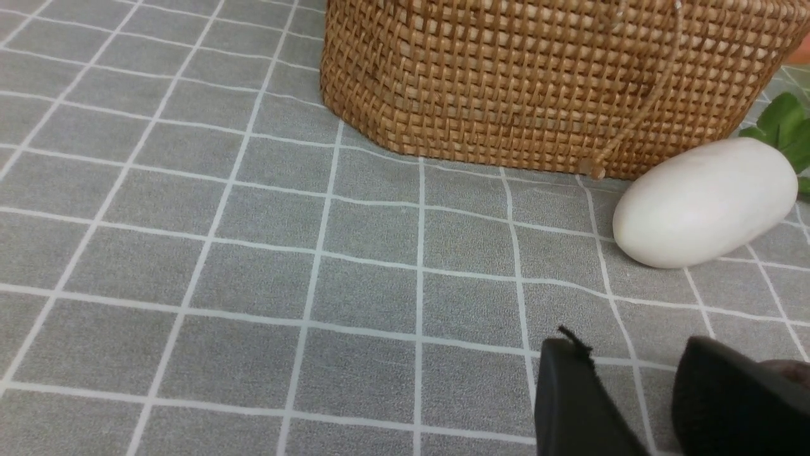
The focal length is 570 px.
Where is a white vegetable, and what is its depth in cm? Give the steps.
Position in the image: (716, 195)
Opposite edges: (681, 154), (726, 253)
Size in the image = sqrt((726 - 681)**2 + (253 - 154)**2) = 109 px
Actual size ~ 5.6 cm
Depth = focal length * actual size / size in the image = 570 * 5.6 / 109 = 29.3 cm
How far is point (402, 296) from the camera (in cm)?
25.8
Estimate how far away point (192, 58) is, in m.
0.352
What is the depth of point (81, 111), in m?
0.299
